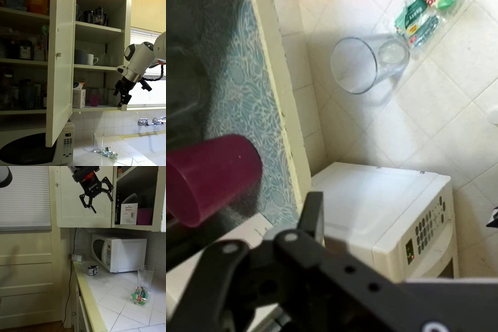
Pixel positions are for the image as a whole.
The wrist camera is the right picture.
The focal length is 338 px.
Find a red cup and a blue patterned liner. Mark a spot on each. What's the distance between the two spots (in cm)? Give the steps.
Red cup: at (210, 177), depth ~ 30.3 cm
Blue patterned liner: at (238, 88), depth ~ 32.6 cm
Offset in the image plane ~ 8.7 cm
Depth offset = 32.6 - 30.3 = 2.3 cm
Distance = sqrt(offset in the image plane**2 + depth offset**2) = sqrt(8.7**2 + 2.3**2) = 9.0 cm
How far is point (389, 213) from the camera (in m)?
0.543
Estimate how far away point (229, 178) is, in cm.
32.0
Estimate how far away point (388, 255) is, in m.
0.460
